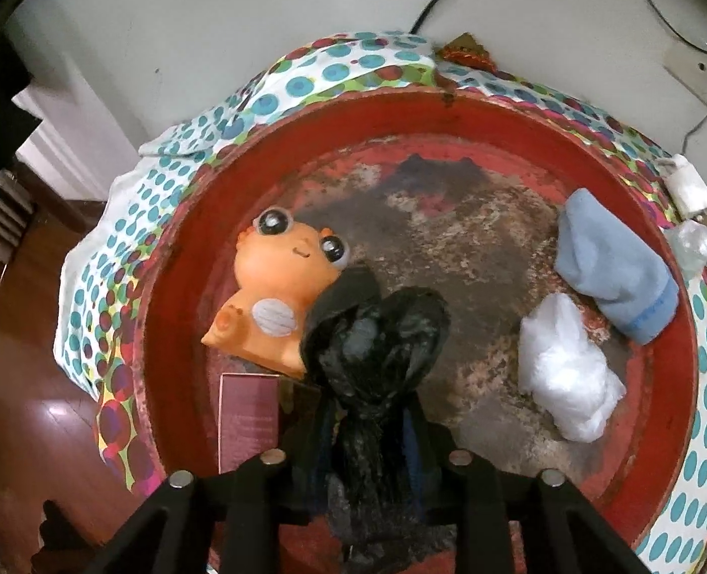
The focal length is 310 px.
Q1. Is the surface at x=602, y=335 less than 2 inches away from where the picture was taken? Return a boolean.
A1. false

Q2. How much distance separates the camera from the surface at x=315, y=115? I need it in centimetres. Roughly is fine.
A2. 18 centimetres

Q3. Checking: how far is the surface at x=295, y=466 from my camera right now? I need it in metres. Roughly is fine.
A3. 0.07 metres

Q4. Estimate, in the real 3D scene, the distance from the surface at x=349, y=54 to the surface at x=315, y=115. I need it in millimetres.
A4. 125 millimetres

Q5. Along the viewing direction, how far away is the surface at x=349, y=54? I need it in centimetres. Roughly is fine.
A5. 23 centimetres

